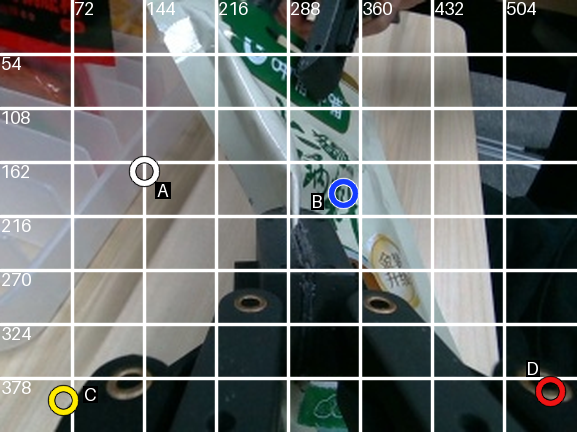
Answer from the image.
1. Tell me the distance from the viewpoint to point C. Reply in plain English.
Around 167 mm.
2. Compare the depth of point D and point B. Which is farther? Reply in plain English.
Point B, by depth.
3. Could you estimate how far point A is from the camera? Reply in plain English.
Somewhere near 234 mm.
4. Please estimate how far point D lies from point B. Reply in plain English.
About 107 mm, straight-line.
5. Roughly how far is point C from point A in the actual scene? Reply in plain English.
It comes to 130 mm.
